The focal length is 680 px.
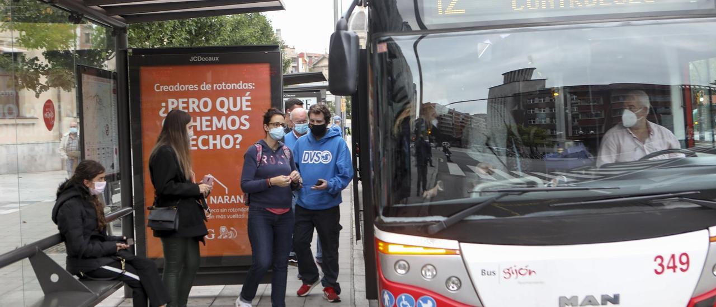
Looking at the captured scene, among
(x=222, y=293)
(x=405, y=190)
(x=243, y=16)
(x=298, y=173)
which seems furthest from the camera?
(x=243, y=16)

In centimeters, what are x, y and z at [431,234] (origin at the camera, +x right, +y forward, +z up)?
(39, 362, -43)

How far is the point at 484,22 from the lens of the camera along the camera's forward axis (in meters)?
3.90

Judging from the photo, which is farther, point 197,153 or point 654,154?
point 197,153

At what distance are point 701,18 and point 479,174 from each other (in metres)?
1.60

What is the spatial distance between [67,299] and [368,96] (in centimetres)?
245

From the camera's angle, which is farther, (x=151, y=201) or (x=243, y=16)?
(x=243, y=16)

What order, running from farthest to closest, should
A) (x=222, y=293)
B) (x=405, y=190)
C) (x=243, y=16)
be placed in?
(x=243, y=16) > (x=222, y=293) > (x=405, y=190)

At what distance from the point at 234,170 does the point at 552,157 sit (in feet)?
11.3

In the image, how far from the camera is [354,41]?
4035 millimetres

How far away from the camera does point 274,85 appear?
6.29m

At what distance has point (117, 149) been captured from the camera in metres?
6.34

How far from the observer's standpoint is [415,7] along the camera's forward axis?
389 centimetres

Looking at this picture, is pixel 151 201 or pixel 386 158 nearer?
pixel 386 158

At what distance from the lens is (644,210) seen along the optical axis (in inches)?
141

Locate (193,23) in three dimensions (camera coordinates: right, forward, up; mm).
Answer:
(-4436, 18234, 3487)

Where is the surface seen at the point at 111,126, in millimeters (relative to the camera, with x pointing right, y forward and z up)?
(-2290, 6293, 252)

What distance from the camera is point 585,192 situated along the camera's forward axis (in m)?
3.63

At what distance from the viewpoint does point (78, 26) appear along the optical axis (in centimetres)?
577

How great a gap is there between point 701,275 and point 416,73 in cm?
186

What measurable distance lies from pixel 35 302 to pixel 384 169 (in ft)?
8.62

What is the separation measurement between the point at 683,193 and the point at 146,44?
14163 mm

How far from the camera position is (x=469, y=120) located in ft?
12.5
